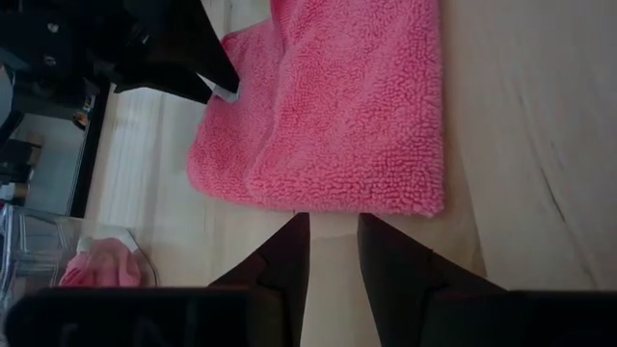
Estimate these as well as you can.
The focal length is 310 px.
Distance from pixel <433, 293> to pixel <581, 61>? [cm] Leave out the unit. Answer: 11.1
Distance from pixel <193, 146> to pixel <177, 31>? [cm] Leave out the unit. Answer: 8.0
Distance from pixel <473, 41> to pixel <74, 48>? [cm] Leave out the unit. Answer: 21.8
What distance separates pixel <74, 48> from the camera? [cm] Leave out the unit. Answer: 18.3
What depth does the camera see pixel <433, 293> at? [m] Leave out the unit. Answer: 0.057
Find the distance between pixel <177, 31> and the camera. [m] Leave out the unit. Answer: 0.194
